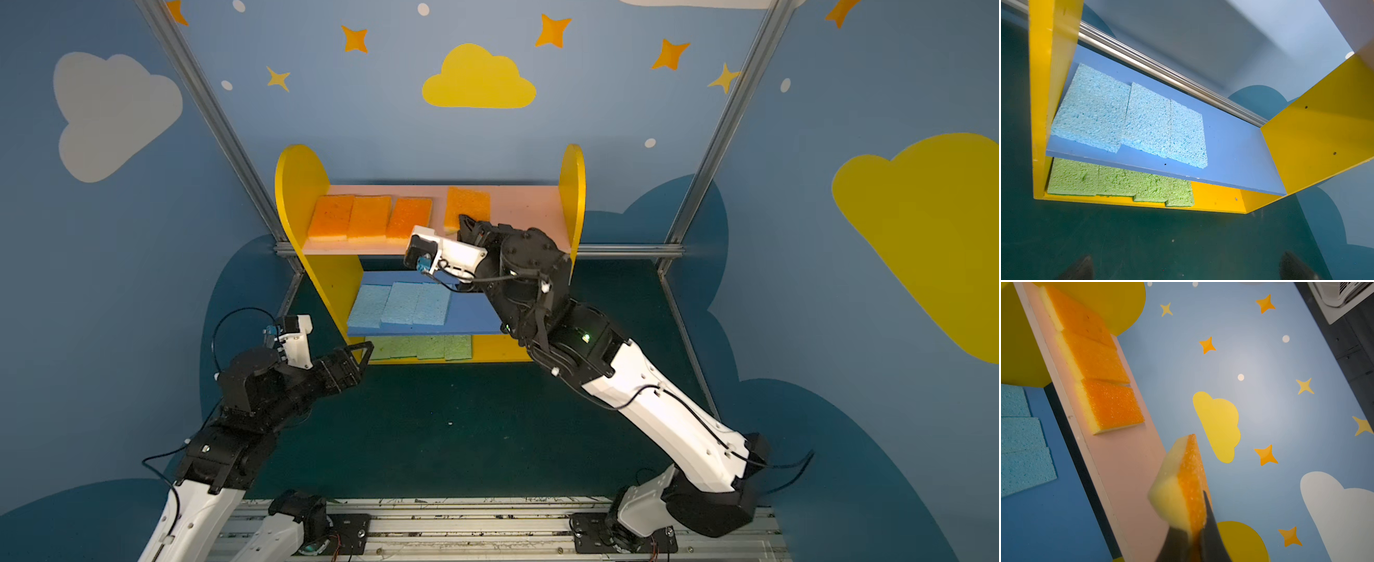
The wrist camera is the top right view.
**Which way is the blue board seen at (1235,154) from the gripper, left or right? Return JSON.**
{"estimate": "right"}

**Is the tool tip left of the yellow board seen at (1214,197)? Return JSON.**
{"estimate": true}

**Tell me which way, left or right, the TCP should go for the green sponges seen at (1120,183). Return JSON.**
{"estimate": "left"}

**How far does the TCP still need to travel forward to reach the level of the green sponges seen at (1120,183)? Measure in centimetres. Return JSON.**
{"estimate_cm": 22.4}

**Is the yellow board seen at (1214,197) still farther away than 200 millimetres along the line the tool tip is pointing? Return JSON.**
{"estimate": true}

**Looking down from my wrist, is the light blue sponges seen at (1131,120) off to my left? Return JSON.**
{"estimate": true}

